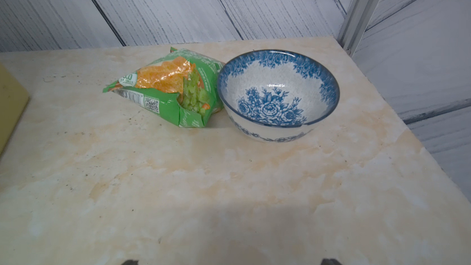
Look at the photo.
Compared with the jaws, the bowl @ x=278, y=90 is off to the right.
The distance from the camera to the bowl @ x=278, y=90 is 230 mm.
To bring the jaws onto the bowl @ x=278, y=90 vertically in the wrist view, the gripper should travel 50 mm up.
